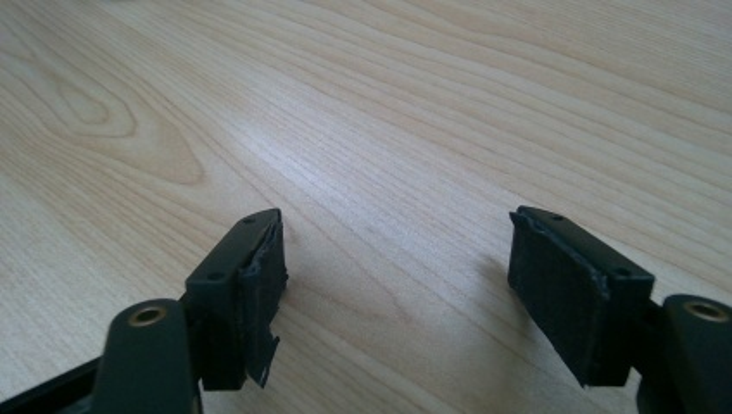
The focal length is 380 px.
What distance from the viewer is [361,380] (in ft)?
0.305

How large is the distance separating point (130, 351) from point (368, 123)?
10.4 cm

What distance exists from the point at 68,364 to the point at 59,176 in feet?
0.214

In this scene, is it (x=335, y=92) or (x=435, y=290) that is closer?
(x=435, y=290)

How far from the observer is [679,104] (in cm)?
14.5

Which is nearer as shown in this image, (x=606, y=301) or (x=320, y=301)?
(x=606, y=301)

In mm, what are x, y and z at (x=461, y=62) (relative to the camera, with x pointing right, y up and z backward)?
(40, 60, -155)

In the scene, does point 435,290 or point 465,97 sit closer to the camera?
point 435,290

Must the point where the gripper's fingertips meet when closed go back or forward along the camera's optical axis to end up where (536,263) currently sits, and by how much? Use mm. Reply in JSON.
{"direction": "back", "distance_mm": 31}

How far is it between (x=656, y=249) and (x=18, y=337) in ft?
0.599

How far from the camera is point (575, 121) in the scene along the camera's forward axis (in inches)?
5.51

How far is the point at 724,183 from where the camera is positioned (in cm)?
12.7

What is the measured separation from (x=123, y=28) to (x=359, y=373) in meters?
0.179

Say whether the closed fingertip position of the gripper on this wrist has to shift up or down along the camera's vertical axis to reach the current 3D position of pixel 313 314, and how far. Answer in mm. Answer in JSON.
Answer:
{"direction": "down", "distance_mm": 21}

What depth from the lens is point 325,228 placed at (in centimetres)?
11.5

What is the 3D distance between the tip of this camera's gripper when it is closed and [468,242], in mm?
22

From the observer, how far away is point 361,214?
0.118 meters

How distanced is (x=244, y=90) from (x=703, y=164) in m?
0.170

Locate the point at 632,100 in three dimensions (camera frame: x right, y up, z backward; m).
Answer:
(0.105, 0.042, -0.146)

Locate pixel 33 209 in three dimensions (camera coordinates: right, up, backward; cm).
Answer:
(-10.6, 0.0, -11.9)

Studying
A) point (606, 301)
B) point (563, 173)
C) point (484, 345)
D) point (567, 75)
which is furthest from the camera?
point (567, 75)

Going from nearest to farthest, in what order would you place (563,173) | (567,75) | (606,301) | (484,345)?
1. (606,301)
2. (484,345)
3. (563,173)
4. (567,75)

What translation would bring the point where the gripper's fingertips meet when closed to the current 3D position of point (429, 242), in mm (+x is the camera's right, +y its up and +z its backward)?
(10, -2, 0)

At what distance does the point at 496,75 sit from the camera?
0.499ft

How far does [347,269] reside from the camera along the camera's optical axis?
108 mm

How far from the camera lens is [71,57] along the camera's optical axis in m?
0.157
